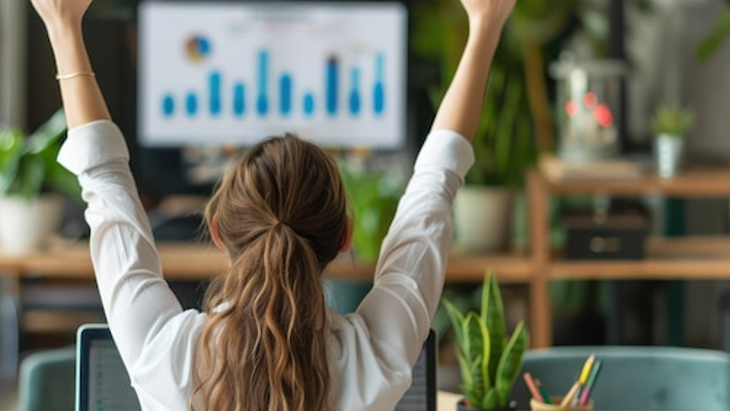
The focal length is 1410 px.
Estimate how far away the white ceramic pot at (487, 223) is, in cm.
400.0
